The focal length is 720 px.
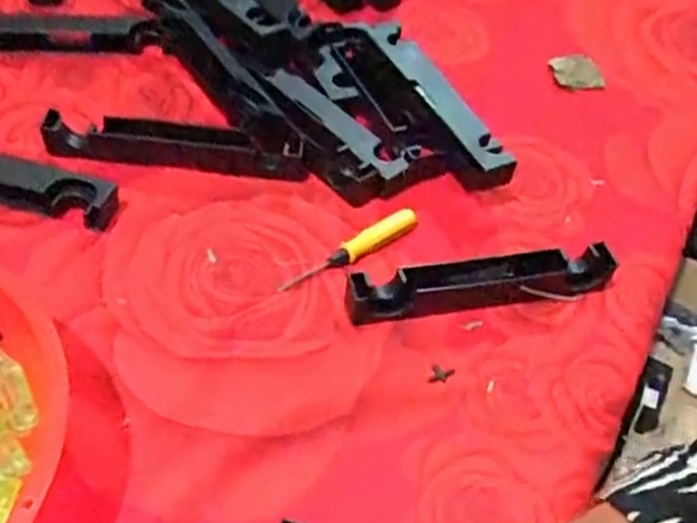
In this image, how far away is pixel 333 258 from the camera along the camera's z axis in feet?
1.70

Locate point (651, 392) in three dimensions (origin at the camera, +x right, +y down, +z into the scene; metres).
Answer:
(0.347, 0.149, 0.823)

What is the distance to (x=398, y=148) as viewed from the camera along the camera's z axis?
1.931 ft

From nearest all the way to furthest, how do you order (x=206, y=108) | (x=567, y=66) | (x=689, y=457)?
(x=689, y=457), (x=206, y=108), (x=567, y=66)

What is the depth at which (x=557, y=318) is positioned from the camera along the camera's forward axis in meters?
0.52

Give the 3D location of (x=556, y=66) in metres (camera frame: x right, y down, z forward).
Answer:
(0.207, -0.193, 0.716)

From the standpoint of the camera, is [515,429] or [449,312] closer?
[515,429]

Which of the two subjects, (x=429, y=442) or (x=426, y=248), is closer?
(x=429, y=442)

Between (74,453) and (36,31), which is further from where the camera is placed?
(36,31)

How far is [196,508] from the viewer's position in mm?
378

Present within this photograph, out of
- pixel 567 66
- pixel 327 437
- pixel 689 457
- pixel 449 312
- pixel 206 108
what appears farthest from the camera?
pixel 567 66

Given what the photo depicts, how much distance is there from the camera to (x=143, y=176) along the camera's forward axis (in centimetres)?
55.8

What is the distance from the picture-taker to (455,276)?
503mm

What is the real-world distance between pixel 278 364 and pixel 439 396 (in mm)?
102

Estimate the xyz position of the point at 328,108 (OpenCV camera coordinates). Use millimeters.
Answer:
(-17, -129, 608)

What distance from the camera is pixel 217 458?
39.6cm

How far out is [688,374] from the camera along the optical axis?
2.871 ft

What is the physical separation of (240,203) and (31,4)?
1.097ft

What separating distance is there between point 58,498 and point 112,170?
0.26 meters

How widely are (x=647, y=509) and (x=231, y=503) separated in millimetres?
210

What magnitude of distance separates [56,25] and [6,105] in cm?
10.4

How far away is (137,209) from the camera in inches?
21.18

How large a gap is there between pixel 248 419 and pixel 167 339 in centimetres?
8.3
